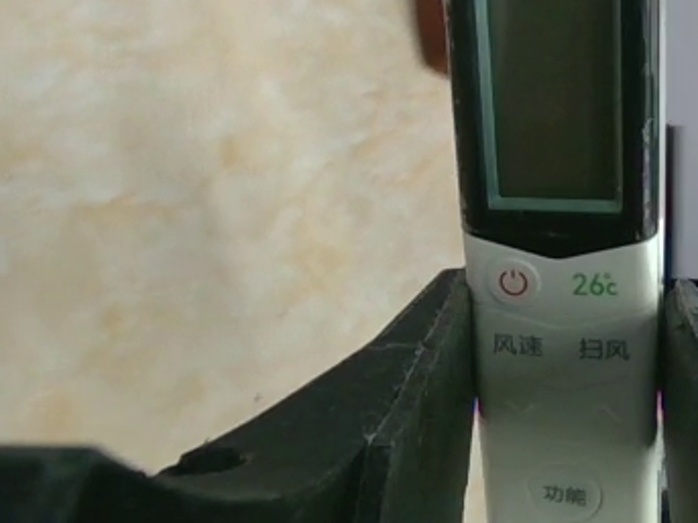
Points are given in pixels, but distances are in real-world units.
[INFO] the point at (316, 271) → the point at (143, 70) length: 13.9 centimeters
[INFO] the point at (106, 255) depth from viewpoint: 42.3 centimeters
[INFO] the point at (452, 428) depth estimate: 11.4 centimeters
